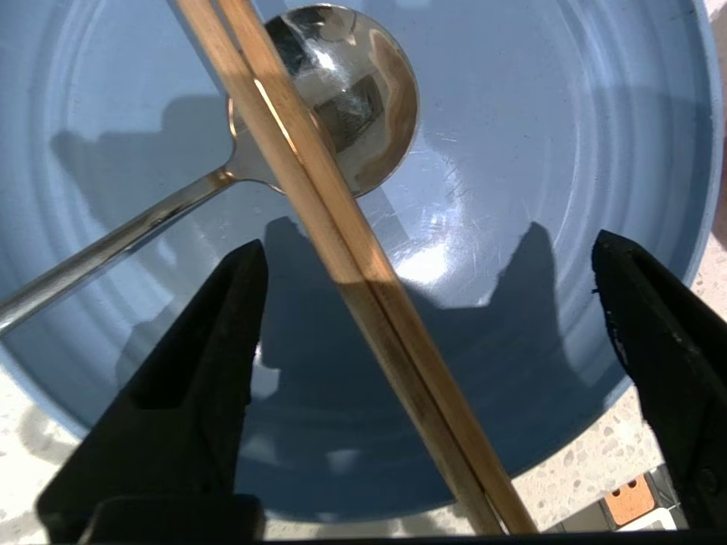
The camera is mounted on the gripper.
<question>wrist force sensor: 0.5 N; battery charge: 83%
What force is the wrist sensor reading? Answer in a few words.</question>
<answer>0.5 N</answer>
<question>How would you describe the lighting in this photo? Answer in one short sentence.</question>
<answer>The lighting is bright, with strong shadows and shiny reflections.</answer>
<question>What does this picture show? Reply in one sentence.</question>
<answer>A metal spoon and a pair of wooden chopsticks lie on a blue plate on a speckled surface, with black gripper fingers on either side.</answer>
<question>Checking: how far is point (87,278) from my camera right now in inches?</question>
<answer>about 5.6 inches</answer>
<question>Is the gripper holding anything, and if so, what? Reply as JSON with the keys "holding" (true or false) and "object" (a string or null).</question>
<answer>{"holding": false, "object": null}</answer>
